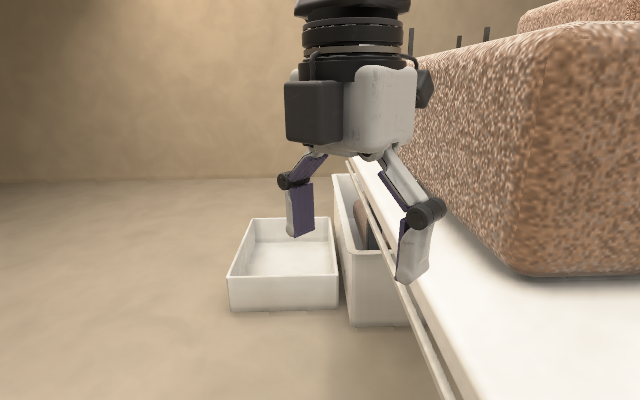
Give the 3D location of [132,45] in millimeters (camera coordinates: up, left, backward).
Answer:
(1789, 2171, -4028)

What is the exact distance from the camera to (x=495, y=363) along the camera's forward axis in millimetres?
400

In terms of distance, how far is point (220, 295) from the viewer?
2.059 m

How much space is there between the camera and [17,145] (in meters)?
4.367

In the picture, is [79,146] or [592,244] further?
[79,146]

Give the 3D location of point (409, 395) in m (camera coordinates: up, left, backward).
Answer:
(-0.779, -0.357, -1.387)

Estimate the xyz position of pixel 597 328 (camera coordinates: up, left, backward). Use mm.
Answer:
(-167, -361, -453)

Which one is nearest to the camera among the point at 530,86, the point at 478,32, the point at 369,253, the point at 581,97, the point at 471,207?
the point at 581,97

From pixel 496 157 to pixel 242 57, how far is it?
4056 mm

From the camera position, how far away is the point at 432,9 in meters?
3.977

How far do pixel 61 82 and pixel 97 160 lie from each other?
0.973 m

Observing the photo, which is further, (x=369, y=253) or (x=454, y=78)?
(x=369, y=253)

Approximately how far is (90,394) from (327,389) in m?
0.963

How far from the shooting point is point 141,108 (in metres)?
4.256

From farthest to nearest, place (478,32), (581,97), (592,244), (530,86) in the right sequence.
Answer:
(478,32) → (592,244) → (530,86) → (581,97)

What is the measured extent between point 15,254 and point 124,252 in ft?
2.667

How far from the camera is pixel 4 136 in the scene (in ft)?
14.198

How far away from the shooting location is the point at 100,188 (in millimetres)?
4227

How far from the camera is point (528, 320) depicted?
0.470m

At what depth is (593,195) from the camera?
489 millimetres

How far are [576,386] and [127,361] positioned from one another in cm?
175.1

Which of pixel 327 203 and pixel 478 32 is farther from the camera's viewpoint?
pixel 478 32

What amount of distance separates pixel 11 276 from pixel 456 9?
4798 millimetres
